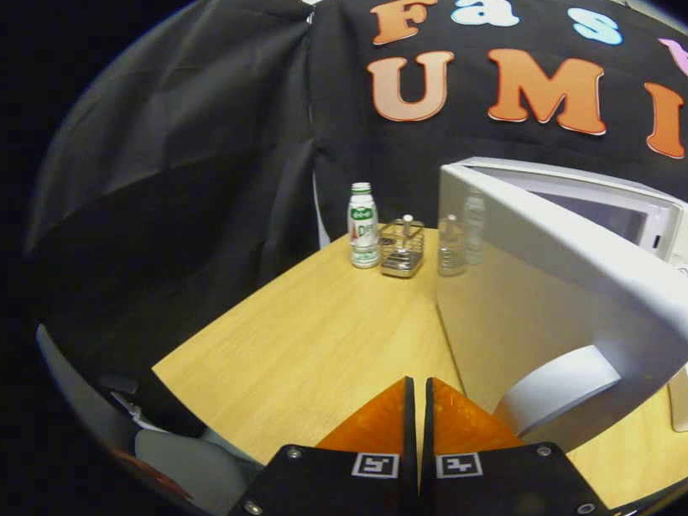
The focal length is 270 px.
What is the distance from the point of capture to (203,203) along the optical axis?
726 millimetres

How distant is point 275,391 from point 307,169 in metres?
0.86

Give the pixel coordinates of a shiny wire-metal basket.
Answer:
(401, 249)

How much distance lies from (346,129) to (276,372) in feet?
2.89

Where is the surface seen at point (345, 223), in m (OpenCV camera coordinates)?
(0.001, -0.153, 1.070)

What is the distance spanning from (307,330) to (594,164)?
2.726 feet

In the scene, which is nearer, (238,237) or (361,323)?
(361,323)

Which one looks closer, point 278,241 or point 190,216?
point 190,216

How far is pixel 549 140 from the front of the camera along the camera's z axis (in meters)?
0.52

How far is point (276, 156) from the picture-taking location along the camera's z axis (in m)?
0.87

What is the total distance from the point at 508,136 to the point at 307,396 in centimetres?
82.0

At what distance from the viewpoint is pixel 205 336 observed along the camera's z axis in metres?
0.41

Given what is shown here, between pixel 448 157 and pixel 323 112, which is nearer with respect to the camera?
pixel 448 157

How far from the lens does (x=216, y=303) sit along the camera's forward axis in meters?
0.83

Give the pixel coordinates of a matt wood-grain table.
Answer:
(310,332)

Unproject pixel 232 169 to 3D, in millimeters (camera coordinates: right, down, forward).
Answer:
(-362, -305, 767)

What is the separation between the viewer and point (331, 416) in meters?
0.26

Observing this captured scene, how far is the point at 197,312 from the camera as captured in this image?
30.74 inches

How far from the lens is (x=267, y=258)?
0.95 m
